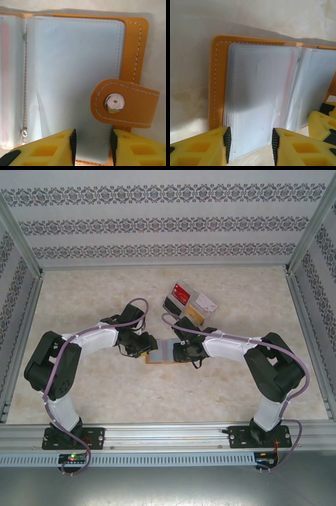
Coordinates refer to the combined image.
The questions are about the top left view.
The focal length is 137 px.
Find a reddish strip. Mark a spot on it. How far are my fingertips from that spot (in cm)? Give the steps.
Where the fingertips would meet: at (94, 135), depth ~ 9.3 cm
Reddish strip: at (5, 69), depth ~ 9.3 cm
Ahead = object depth - fingertip depth = 9.3 - 9.3 = 0.0 cm
Right of the fingertips ~ -6.2 cm
Down from the fingertips ~ -4.6 cm
Total distance = sqrt(ahead**2 + right**2 + down**2) = sqrt(0.0**2 + (-6.2)**2 + (-4.6)**2) = 7.7 cm
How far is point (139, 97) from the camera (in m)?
0.074
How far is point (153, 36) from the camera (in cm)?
8.3
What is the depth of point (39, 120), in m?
0.098
